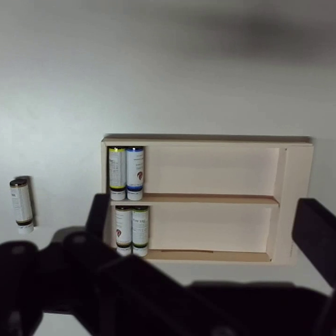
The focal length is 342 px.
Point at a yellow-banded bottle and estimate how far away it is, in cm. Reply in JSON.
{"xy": [117, 169], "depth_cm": 47.2}
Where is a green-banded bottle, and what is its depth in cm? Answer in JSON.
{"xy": [140, 228], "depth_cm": 50.1}
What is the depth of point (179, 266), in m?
0.539
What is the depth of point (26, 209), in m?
0.491
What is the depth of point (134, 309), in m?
0.086
